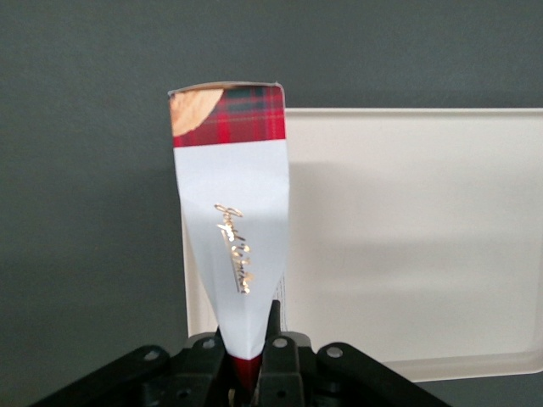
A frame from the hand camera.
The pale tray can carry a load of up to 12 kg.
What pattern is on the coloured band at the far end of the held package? Red and dark tartan plaid
So how far is the box at [234, 229] from point [18, 182]? 0.270 m.
Can you measure point [44, 86] to point [150, 277]? 0.182 m.
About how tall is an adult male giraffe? About 5 to 5.5 metres
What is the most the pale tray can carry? The pale tray can carry up to 12 kg.
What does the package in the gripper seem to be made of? Thin cardboard
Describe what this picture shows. A black gripper holds a white box with a red tartan end and gold script lettering over a pale tray on a dark grey surface.
Point [152, 388] and point [18, 182]: which is further from the camera? Point [18, 182].
Is it more than 0.05 m from the camera to the box at [234, 229]? Yep.
